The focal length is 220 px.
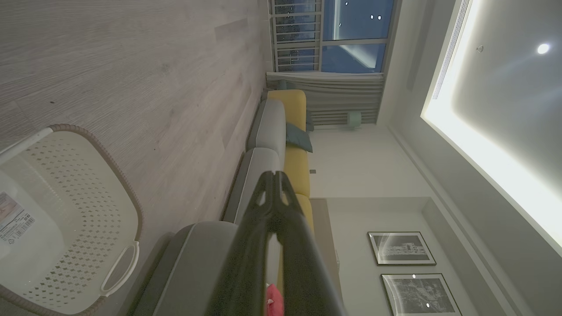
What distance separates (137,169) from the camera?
69.3cm

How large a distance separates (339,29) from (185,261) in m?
4.332

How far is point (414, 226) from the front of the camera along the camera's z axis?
9.342ft

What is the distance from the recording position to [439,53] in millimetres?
3238

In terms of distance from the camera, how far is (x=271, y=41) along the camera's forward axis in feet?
12.648

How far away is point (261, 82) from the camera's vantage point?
3511mm

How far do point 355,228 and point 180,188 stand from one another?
2.513 meters

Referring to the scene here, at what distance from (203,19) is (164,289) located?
4.391ft

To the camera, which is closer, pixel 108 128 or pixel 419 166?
pixel 108 128

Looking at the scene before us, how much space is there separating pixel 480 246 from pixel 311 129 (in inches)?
113.84

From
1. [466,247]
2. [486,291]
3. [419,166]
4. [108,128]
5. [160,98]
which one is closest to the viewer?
[108,128]

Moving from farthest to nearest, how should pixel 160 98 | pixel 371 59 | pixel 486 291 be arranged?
pixel 371 59
pixel 486 291
pixel 160 98

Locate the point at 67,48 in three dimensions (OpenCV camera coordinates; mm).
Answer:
(-486, -237, 469)

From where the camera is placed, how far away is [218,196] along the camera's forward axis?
1434 mm

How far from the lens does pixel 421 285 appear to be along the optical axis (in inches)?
89.07

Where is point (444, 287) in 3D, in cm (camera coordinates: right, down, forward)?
(179.0, 147.8, 223.3)

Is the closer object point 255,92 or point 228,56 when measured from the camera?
point 228,56

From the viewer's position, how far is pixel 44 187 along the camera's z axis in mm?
402

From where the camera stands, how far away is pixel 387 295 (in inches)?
85.28

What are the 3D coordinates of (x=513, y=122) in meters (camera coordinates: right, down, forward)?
(2.717, -0.341, 2.344)

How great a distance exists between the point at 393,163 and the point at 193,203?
3341 millimetres

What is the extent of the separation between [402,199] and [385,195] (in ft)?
0.787
